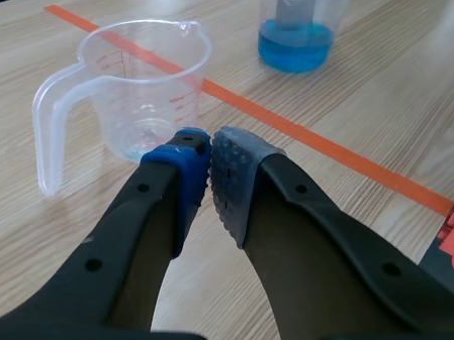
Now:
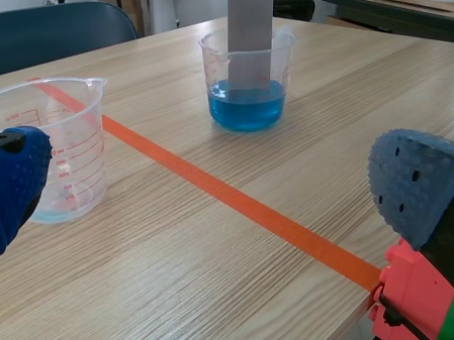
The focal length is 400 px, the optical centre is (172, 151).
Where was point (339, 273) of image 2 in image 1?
[417, 203]
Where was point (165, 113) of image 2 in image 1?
hidden
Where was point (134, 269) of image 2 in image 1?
hidden
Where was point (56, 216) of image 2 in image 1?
hidden
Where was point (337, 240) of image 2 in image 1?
[407, 175]
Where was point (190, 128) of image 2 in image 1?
[240, 67]
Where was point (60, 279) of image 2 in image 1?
hidden
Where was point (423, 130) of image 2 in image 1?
[450, 75]
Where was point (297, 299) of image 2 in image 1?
[391, 225]
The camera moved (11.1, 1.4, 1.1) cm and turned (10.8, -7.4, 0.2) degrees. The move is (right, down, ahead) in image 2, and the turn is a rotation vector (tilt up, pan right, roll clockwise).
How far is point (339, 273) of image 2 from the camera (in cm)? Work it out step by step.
Same point in image 1: (417, 203)
Lens distortion: small
Corrected for the turn = (417, 203) rotated by (-10.8, 7.4, -0.2) degrees = (509, 291)
Disparity in x = 509 - 339 = 170 px
Pixels from centre = 509 - 172 = 337 px
Depth = (focal length · move right - pixels from centre · move ahead) / disparity = (400 · 11.1 - 337 · 1.1) / 170 = (4440 - 370.7) / 170 = 4069.3 / 170 = 23.9 cm
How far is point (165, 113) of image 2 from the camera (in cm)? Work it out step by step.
Same point in image 1: hidden, so can't triangulate
Estimated depth ≈ 45.5 cm
